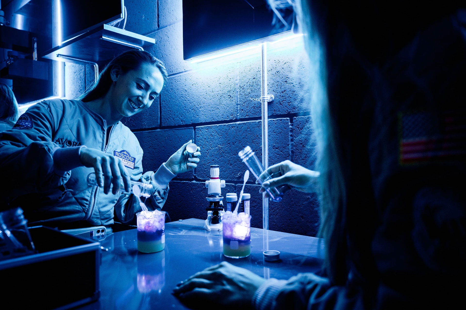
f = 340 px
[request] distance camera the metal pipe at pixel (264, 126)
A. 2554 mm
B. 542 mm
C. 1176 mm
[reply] C
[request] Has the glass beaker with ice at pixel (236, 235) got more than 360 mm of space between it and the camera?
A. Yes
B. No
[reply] A
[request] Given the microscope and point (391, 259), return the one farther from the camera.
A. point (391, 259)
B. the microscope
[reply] B
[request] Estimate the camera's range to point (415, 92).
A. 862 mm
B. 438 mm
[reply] B
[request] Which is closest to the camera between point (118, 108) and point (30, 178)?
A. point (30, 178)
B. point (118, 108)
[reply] A
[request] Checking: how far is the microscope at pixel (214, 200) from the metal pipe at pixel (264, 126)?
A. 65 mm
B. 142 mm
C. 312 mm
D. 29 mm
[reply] C
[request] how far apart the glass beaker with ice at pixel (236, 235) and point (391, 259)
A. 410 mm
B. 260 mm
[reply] A
